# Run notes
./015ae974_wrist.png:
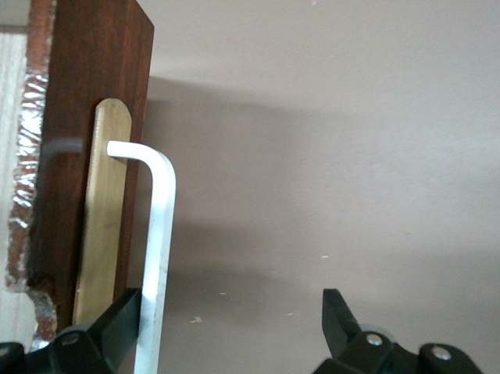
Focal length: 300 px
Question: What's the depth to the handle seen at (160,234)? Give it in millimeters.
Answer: It's roughly 143mm from the lens.

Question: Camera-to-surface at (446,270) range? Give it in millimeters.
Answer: It's 261mm away.

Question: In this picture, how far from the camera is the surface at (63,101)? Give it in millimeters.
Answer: 126mm, roughly.

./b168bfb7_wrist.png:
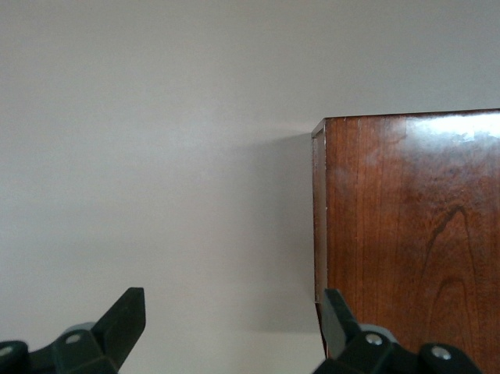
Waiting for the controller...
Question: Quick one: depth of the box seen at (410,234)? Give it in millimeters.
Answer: Estimated at 372mm.

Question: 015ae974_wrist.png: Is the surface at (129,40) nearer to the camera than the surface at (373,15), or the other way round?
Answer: I'd say the surface at (129,40).

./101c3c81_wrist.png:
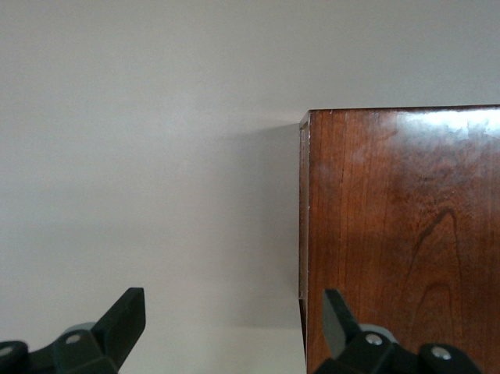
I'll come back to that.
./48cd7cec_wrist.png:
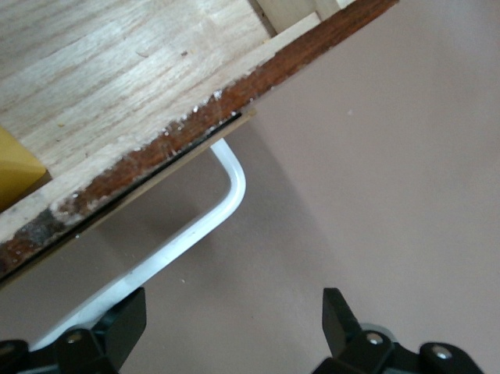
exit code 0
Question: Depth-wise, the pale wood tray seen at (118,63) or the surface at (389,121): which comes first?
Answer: The pale wood tray seen at (118,63), by the look of it.

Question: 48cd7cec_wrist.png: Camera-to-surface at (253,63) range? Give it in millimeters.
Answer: I'd estimate 104mm.

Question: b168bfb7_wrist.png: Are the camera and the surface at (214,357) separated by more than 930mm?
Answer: no

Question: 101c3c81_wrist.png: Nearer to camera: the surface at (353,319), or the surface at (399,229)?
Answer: The surface at (353,319) is in front.

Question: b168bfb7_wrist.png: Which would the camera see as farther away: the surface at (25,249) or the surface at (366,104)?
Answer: Farther: the surface at (25,249)

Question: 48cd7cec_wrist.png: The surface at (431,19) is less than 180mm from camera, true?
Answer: no

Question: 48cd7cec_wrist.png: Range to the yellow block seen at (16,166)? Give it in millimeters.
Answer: Its depth is about 121mm.

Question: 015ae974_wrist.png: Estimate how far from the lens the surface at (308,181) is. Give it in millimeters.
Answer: The camera is 279mm from the surface at (308,181).

